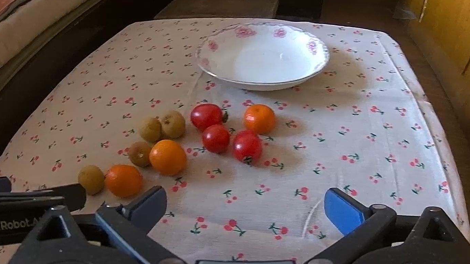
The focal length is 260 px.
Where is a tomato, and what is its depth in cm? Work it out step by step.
Pixel: (247, 146)
Edges: (246, 163), (248, 129)
Apparent size = √((248 - 246)² + (163 - 129)²) = 34 px
True size ≈ 3.3 cm
Depth = focal length × true size / apparent size = 260 × 3.3 / 34 = 25.2 cm
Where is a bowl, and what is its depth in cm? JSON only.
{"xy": [318, 47], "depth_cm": 35.2}
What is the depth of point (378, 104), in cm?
30.1
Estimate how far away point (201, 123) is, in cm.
26.7
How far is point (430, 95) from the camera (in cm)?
72.3
